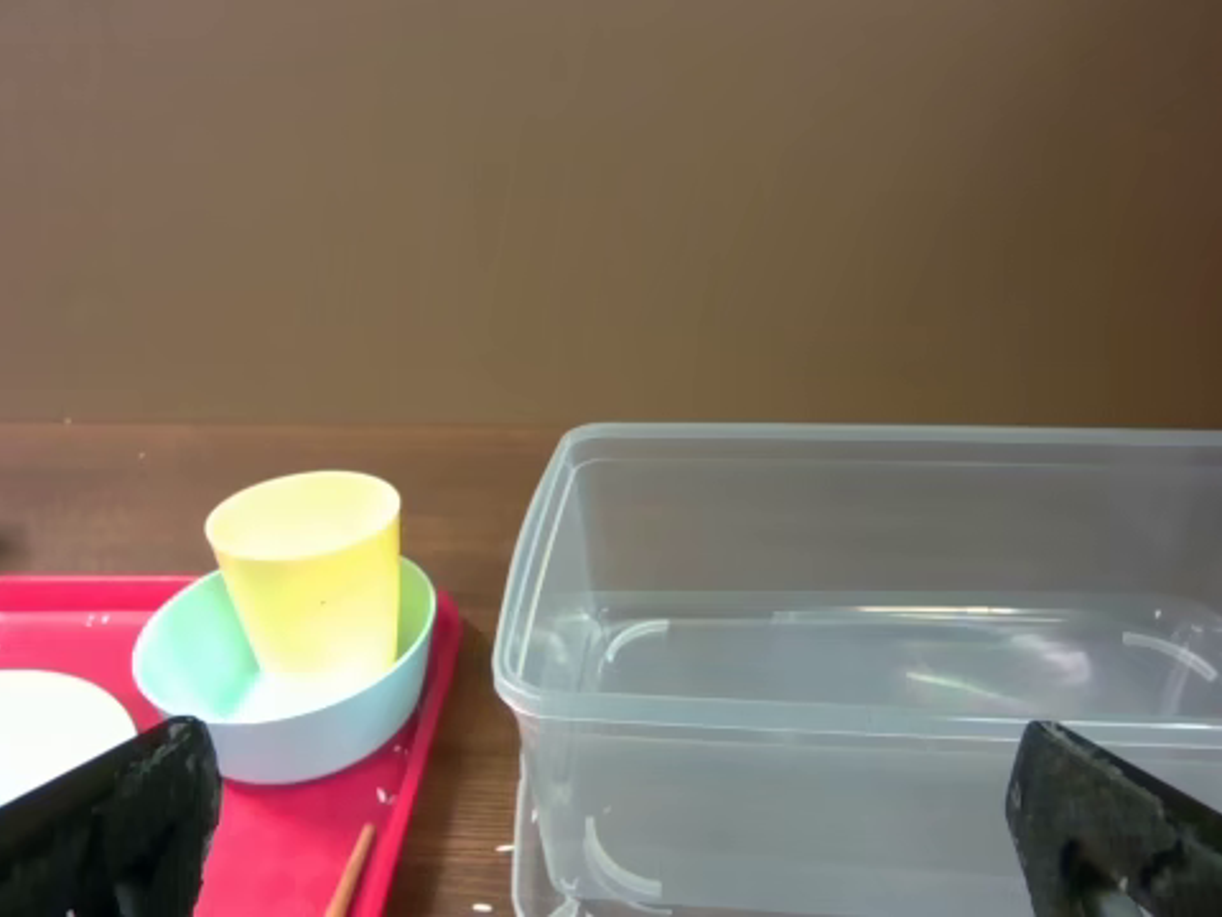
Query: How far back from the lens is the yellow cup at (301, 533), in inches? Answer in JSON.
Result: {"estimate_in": 13.2}
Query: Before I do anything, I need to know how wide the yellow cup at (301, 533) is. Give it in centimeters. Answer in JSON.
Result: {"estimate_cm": 6.5}
